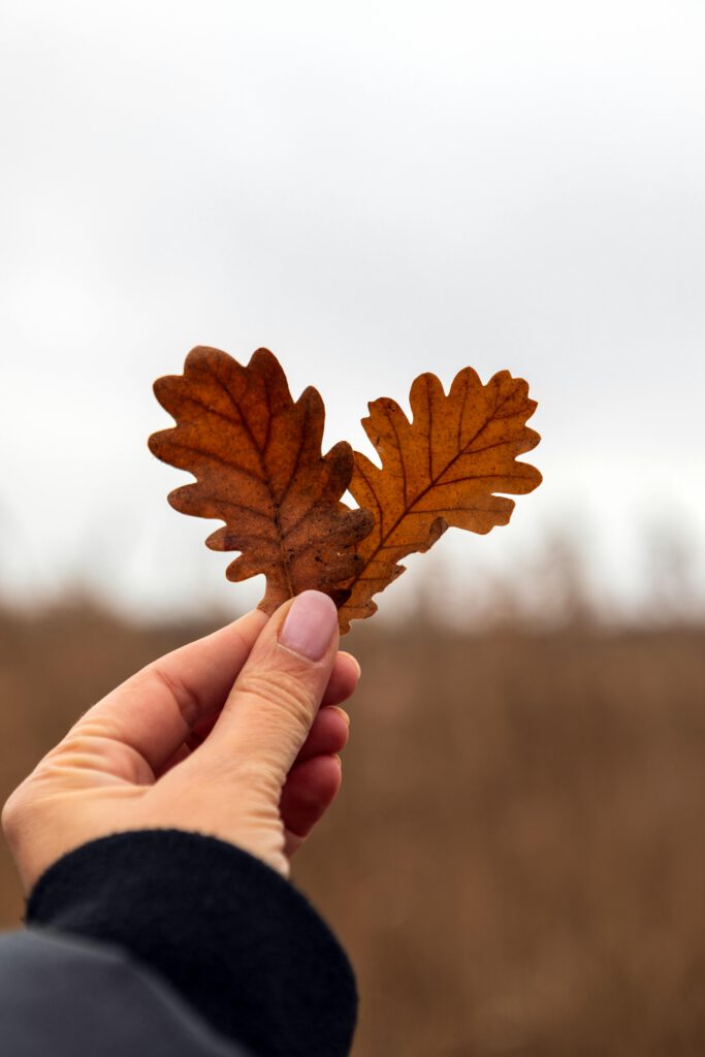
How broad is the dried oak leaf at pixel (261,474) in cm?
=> 4.3 centimeters
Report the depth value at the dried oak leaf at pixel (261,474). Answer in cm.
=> 37.7 centimeters
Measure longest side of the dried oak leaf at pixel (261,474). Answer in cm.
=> 7.2 centimeters
